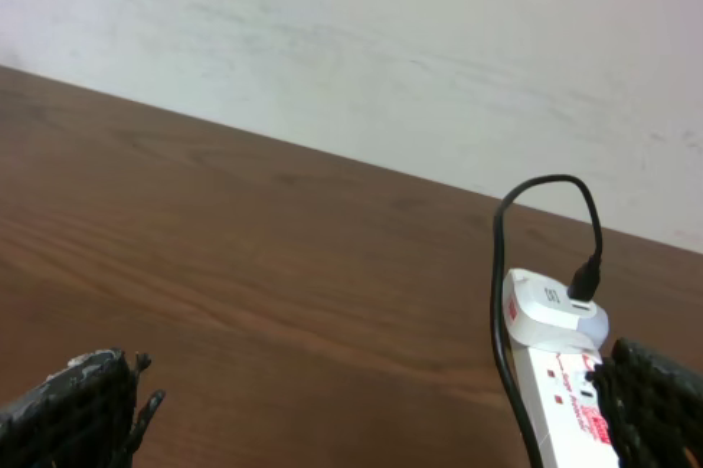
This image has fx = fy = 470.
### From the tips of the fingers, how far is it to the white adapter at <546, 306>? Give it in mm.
approx. 273 mm

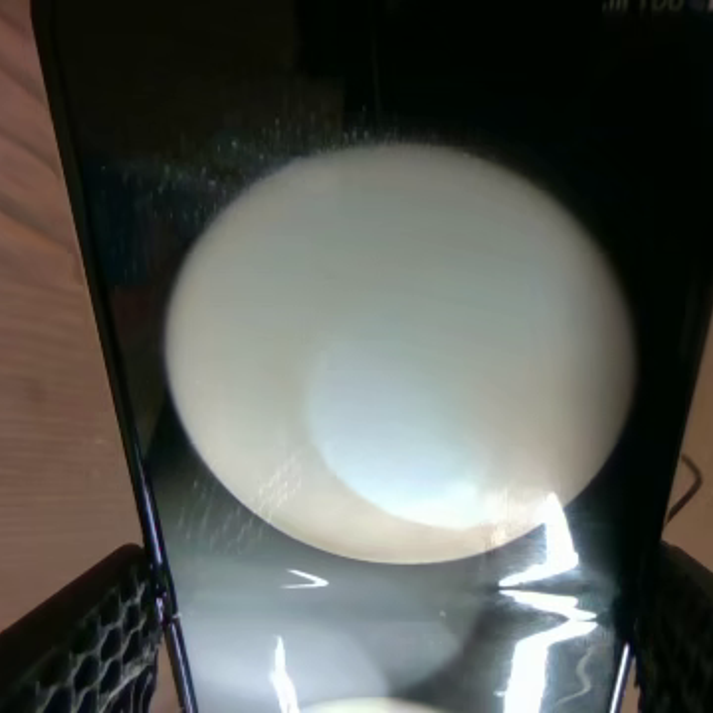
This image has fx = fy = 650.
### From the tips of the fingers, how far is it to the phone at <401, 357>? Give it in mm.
approx. 39 mm

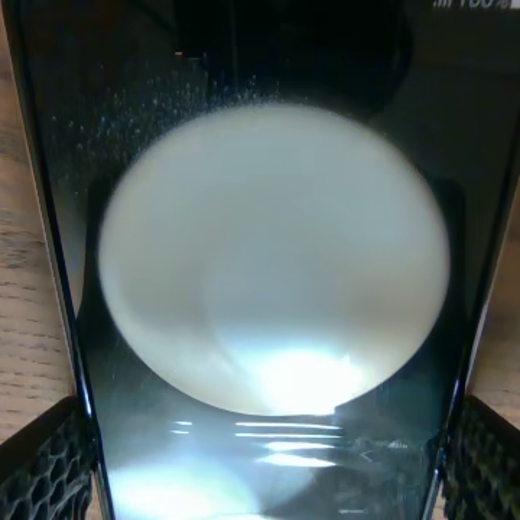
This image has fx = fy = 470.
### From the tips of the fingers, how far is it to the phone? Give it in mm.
approx. 38 mm

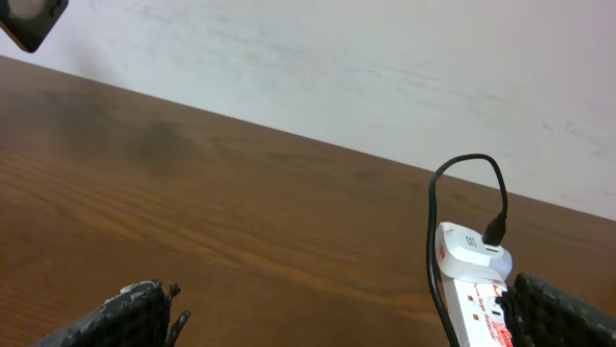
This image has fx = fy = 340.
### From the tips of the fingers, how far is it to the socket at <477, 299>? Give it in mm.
approx. 273 mm

